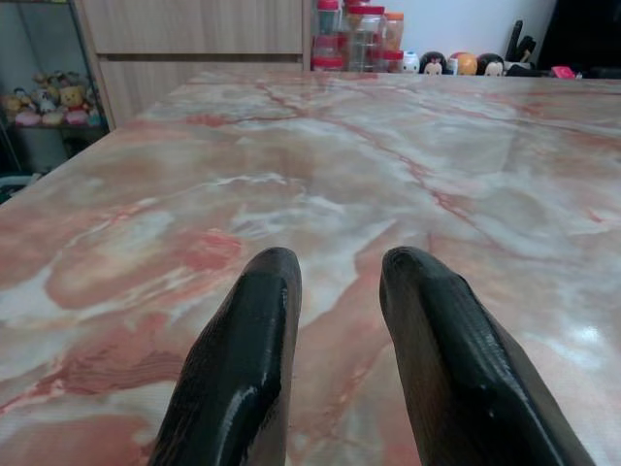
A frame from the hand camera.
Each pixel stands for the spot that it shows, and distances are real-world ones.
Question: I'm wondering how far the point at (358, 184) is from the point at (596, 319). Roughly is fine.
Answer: about 19 cm

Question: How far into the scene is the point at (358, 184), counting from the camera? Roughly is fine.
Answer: about 33 cm

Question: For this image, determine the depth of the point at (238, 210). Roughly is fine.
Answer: about 29 cm

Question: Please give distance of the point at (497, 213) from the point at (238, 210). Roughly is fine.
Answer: about 19 cm

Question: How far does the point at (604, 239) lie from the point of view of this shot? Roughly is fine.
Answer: about 26 cm

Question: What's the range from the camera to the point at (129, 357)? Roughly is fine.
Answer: about 17 cm

